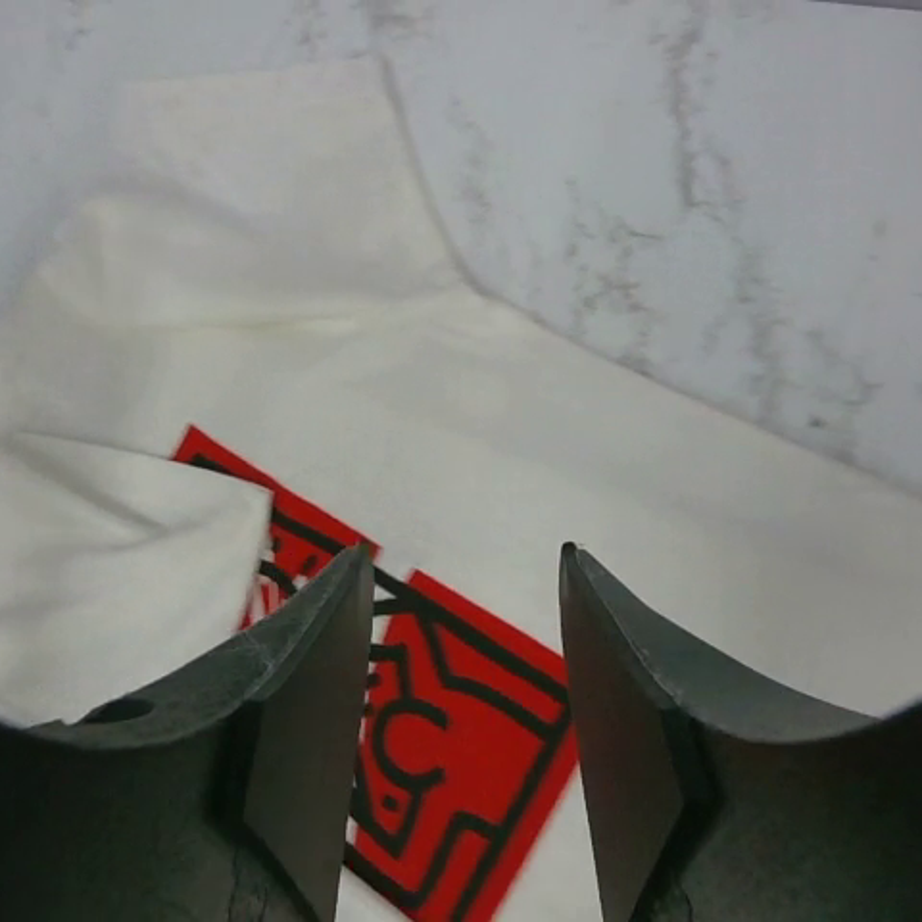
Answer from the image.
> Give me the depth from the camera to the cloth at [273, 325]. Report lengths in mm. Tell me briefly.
Estimated at 386 mm.
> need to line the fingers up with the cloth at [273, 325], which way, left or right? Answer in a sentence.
I'm going with left.
